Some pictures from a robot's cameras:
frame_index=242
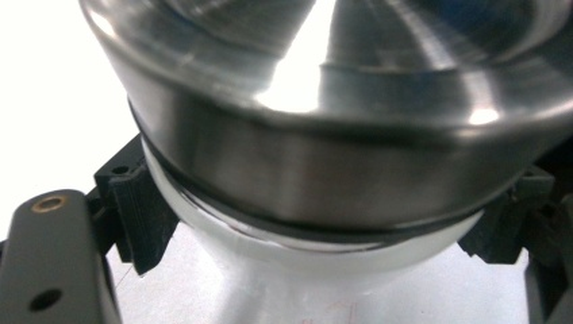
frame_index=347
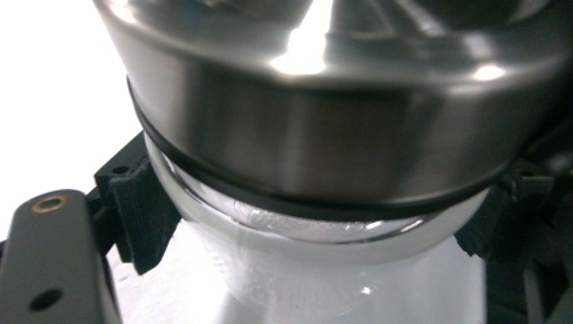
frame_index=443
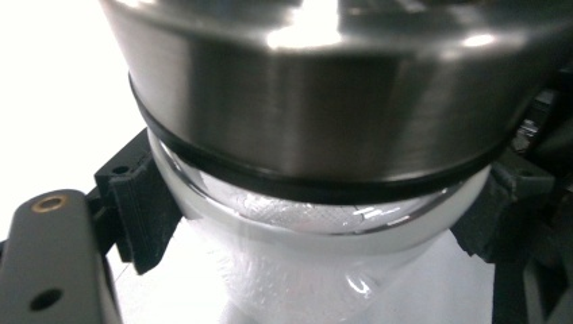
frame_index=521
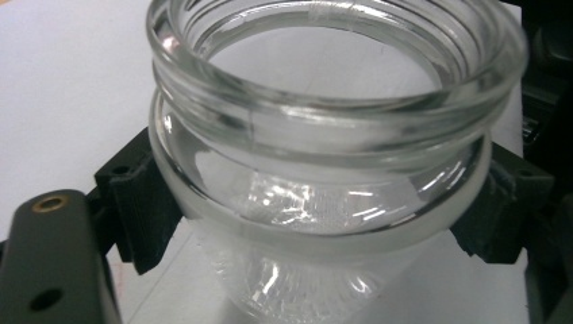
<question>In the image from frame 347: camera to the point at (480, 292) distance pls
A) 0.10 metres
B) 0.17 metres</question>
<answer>B) 0.17 metres</answer>
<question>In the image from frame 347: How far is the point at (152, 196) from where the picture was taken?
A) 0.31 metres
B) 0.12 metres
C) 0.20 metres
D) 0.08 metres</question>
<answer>D) 0.08 metres</answer>
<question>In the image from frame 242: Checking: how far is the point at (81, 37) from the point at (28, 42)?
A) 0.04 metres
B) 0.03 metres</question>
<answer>A) 0.04 metres</answer>
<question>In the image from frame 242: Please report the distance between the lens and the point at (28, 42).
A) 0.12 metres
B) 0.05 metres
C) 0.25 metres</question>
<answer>C) 0.25 metres</answer>
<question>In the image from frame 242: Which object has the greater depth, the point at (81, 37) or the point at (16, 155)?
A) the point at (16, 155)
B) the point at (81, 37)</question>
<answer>B) the point at (81, 37)</answer>
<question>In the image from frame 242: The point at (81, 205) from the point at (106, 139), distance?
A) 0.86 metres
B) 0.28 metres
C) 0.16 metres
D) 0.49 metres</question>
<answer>C) 0.16 metres</answer>
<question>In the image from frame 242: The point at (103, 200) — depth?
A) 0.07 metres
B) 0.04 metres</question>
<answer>A) 0.07 metres</answer>
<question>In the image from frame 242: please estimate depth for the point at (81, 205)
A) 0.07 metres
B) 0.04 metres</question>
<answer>A) 0.07 metres</answer>
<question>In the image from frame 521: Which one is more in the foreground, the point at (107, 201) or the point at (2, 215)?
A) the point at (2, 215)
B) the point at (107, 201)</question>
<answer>B) the point at (107, 201)</answer>
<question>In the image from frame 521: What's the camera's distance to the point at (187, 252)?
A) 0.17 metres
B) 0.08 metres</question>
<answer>A) 0.17 metres</answer>
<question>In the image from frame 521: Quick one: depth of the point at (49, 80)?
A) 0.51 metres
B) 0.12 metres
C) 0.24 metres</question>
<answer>C) 0.24 metres</answer>
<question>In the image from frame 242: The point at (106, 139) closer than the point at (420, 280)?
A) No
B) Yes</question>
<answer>A) No</answer>
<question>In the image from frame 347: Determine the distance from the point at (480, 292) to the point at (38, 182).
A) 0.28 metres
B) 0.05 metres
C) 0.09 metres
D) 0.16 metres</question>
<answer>A) 0.28 metres</answer>
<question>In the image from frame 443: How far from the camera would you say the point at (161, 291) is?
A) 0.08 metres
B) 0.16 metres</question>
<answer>B) 0.16 metres</answer>
